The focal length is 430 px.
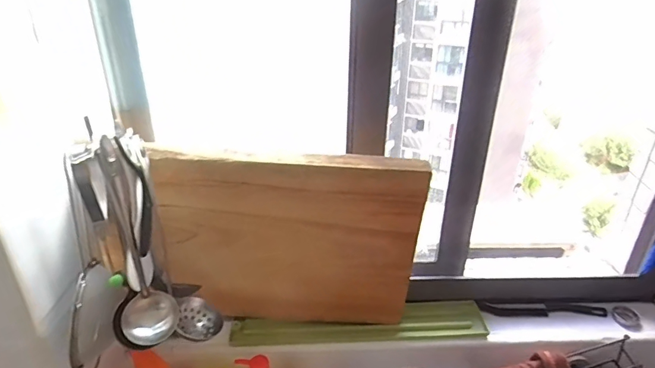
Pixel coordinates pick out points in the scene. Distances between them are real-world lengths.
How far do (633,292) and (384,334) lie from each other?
1.650ft

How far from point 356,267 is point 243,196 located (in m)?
0.220

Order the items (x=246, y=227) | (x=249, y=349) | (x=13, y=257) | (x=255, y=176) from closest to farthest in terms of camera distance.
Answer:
(x=13, y=257), (x=255, y=176), (x=246, y=227), (x=249, y=349)

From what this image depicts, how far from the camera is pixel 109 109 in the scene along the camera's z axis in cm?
63.9

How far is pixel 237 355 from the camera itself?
71.7 centimetres

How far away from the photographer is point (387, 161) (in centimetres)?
57.9

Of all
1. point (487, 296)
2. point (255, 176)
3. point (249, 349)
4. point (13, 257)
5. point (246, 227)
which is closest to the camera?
point (13, 257)

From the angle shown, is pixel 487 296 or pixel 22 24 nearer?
pixel 22 24

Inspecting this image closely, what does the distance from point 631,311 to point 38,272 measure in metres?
0.941

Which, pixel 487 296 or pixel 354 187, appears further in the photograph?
pixel 487 296

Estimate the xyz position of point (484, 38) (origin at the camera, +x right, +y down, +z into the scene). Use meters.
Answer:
(0.222, -0.206, 0.610)

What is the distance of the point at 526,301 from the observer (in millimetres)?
810

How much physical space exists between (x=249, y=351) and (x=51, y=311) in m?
0.318

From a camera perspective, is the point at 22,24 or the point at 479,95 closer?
the point at 22,24

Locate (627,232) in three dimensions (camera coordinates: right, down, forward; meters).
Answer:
(0.660, 0.108, 0.948)

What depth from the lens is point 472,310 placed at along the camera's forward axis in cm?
78.6

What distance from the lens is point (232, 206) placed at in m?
0.614

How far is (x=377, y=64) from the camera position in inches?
23.52

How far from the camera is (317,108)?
2.268 feet

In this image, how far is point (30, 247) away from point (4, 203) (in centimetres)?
6.3

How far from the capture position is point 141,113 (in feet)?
2.177

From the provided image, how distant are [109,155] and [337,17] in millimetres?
357

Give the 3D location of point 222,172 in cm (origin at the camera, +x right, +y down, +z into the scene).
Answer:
(-13.9, -1.5, 57.3)
